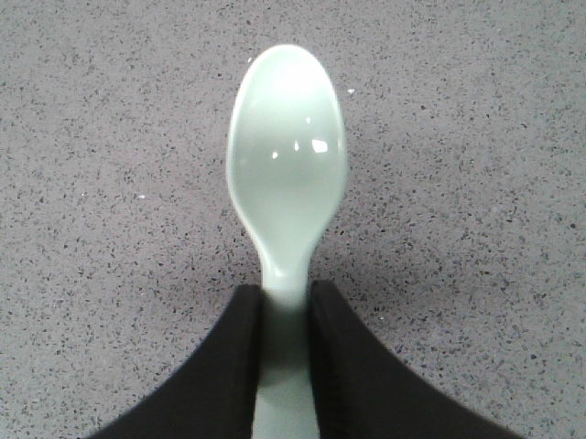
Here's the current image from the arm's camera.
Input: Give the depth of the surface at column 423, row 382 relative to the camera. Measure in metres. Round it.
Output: Looks like 0.07 m.
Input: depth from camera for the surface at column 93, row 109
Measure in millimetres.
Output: Approximately 321 mm.
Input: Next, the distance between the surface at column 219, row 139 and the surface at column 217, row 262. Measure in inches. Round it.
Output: My estimate is 3 in.
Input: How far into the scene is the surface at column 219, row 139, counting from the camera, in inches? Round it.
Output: I'd say 12 in.
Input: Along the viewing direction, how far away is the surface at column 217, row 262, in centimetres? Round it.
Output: That's 29 cm.
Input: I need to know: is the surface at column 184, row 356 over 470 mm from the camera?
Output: No
